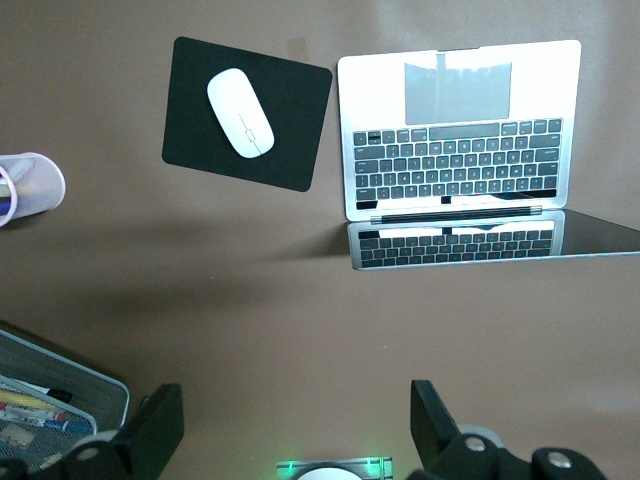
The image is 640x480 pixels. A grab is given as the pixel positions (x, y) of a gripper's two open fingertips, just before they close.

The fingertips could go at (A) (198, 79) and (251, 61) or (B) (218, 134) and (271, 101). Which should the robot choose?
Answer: B

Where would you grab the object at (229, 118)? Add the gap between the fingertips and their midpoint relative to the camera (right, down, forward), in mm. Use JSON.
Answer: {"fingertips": [[216, 126], [268, 101]], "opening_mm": 77, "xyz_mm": [-106, -170, 504]}

